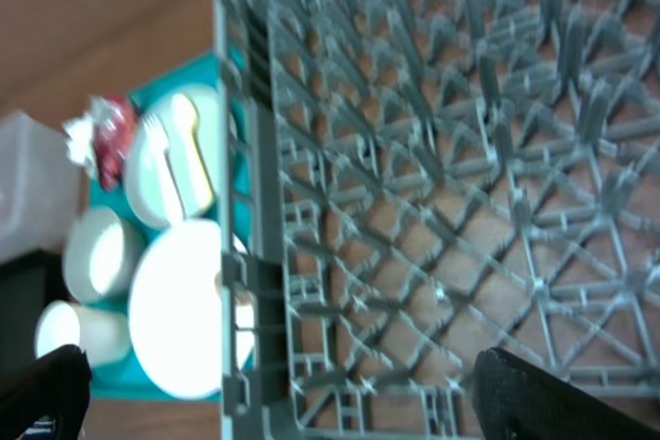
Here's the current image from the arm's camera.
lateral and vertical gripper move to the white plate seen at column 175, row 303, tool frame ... left by 12.5 cm, down by 22.0 cm
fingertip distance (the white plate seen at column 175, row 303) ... 41.0 cm
